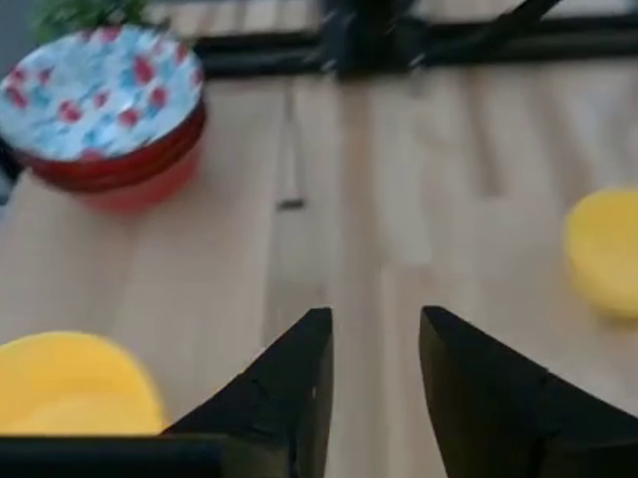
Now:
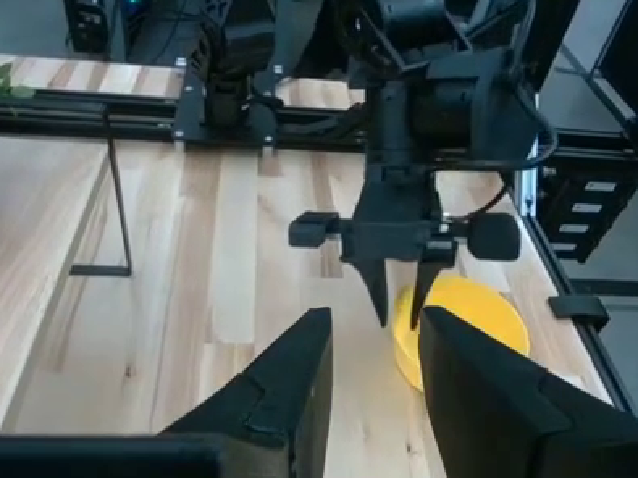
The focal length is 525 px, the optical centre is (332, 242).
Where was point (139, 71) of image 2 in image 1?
[277, 4]
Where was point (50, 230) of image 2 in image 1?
[257, 178]
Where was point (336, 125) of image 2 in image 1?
[485, 37]
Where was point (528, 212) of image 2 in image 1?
out of view
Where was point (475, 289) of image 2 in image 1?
out of view
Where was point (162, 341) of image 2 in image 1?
[344, 267]
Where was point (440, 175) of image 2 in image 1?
[602, 76]
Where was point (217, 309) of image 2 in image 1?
[388, 234]
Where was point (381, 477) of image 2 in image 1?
hidden
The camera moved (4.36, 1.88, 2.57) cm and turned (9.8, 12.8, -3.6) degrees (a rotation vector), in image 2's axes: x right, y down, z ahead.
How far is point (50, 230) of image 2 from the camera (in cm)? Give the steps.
Same point in image 1: (257, 178)
Lens distortion: small
Corrected for the turn = (257, 178) rotated by (-9.8, -12.8, 3.6) degrees = (134, 259)
Parallax in x = 134 - 50 = 84 px
Pixels from centre = 134 - 332 = -198 px
Depth = (focal length * move right - pixels from centre * move ahead) / parallax = (525 * 4.36 - (-198) * 2.57) / 84 = (2289 - (-508.86)) / 84 = 2797.86 / 84 = 33.3 cm
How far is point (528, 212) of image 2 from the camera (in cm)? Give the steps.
Same point in image 1: out of view, so can't triangulate
Depth ≈ 64.4 cm
